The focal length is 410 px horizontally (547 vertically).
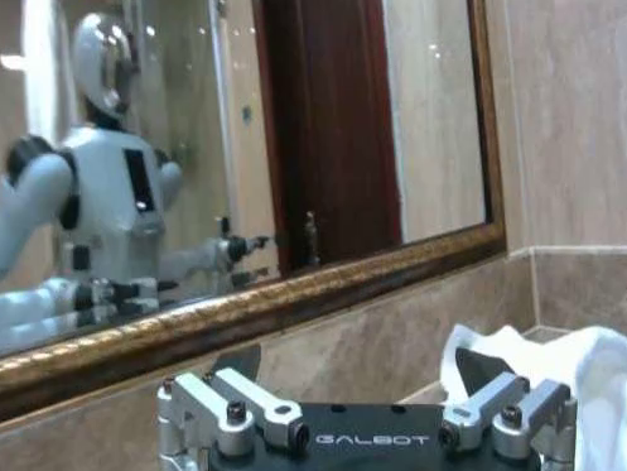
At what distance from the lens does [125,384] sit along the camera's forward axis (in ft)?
1.427

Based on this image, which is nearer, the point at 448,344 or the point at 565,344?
the point at 565,344

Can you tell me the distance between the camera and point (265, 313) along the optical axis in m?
0.504

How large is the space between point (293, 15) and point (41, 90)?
1120 mm

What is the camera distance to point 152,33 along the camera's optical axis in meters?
2.194

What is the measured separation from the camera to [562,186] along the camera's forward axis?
74.1 cm

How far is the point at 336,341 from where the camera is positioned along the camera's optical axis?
560 millimetres

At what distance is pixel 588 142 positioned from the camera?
693 mm

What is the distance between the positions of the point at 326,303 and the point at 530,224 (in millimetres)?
493

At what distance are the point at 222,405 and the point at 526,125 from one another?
2.682 ft

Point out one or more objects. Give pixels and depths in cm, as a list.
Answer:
- towel (585, 380): 35.0 cm

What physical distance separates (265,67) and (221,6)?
0.600 meters

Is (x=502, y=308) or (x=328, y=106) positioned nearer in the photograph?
(x=502, y=308)

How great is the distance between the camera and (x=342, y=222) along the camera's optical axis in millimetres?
1501

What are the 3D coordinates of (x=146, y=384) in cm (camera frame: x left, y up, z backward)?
(17.4, -11.7, -44.3)

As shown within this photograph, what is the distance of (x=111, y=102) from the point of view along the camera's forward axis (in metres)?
1.122

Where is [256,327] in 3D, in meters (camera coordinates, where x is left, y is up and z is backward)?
(0.068, -0.083, -0.502)

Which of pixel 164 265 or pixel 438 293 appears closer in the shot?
pixel 438 293
